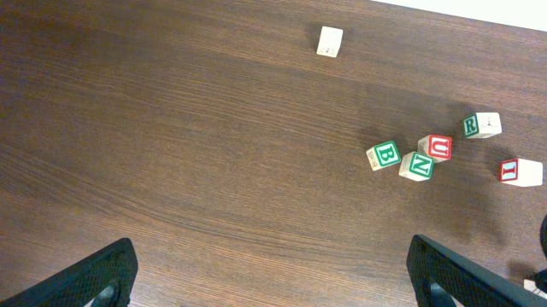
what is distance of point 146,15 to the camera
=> I'd estimate 0.455 metres.
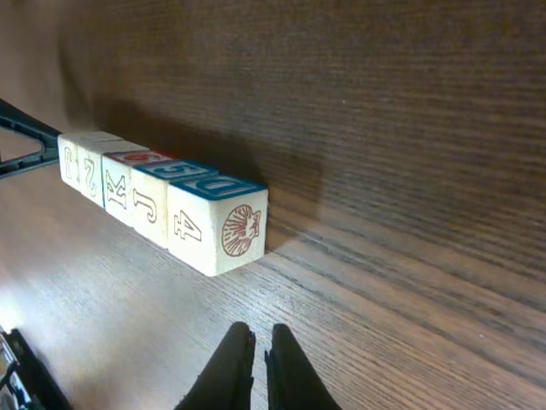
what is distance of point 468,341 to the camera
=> I'd estimate 0.113 metres.
